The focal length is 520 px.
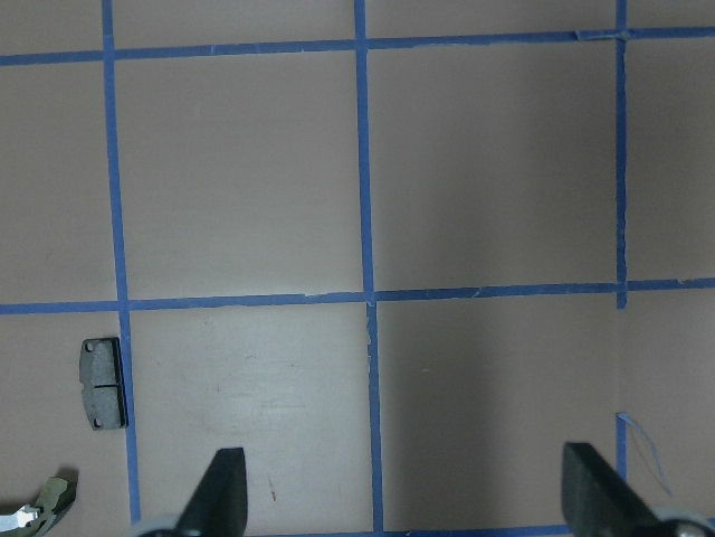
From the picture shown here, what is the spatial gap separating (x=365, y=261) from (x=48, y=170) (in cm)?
31.8

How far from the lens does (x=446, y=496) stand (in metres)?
0.514

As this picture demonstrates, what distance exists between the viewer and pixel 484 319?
504 mm

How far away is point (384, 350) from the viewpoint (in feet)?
1.662

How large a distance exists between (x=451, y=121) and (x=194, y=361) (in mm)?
341

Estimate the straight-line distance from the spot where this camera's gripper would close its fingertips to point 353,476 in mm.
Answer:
383

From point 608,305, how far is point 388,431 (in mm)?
247

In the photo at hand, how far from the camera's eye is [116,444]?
20.20 inches

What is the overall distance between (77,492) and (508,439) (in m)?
0.432

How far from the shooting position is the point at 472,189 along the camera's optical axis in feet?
1.631

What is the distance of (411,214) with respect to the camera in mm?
499

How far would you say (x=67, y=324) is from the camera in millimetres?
507

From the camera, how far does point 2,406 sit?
512mm

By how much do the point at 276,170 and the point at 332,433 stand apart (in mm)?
262

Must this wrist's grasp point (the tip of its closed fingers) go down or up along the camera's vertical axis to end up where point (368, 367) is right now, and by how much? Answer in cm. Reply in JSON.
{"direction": "down", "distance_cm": 3.7}

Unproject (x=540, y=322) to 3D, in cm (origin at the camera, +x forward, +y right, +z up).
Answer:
(50.4, 17.5, -5.1)

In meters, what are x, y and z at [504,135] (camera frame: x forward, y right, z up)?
(0.494, 0.137, 0.128)

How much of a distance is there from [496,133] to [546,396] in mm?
260

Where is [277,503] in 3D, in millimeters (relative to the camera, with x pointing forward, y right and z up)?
(516, -83, -232)

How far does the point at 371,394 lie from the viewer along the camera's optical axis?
50.9 centimetres

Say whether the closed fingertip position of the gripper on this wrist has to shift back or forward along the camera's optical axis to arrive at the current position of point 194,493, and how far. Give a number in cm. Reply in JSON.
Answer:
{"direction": "back", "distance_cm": 4.0}

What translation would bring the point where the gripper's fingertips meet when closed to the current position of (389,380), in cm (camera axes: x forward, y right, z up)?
(34.8, 1.6, -5.1)
